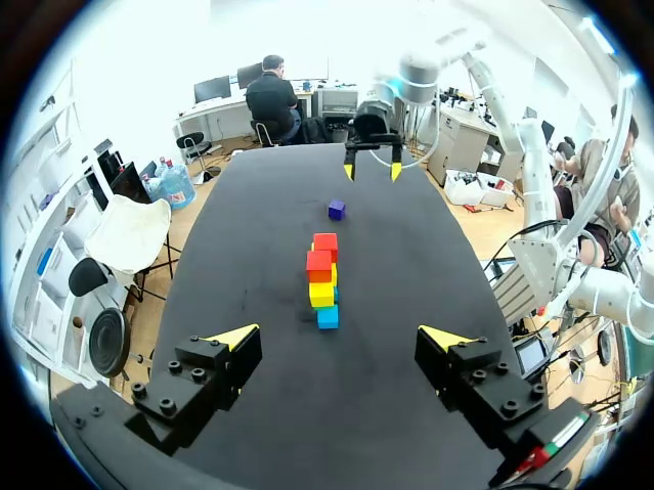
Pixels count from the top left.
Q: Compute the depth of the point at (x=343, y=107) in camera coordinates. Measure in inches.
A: 96.9
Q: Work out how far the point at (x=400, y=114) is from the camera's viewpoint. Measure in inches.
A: 94.9
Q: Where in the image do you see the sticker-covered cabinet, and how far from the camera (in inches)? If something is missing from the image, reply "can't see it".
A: can't see it
